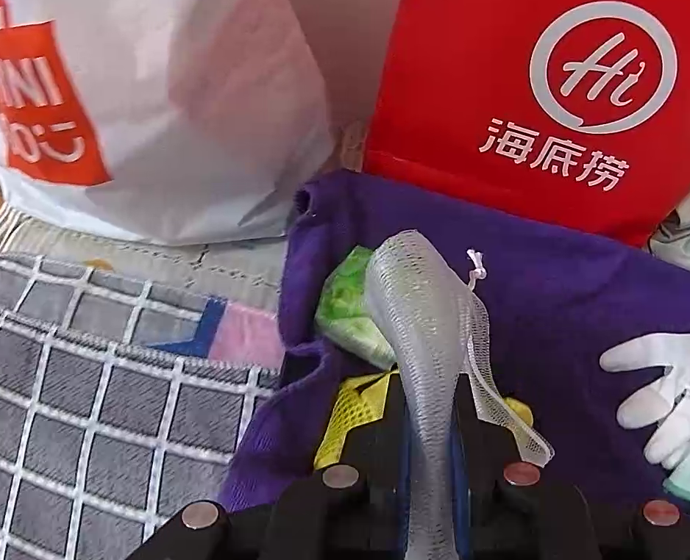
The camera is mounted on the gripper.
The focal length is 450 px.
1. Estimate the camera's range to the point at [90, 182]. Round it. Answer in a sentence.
The point at [90, 182] sits about 0.19 m away.
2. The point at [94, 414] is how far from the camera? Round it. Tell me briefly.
Around 0.21 m.
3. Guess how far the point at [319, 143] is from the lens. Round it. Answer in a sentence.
I'd estimate 0.27 m.
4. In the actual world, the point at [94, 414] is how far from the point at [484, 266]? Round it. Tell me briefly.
Just about 0.25 m.
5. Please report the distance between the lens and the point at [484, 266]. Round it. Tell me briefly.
Estimated at 0.28 m.
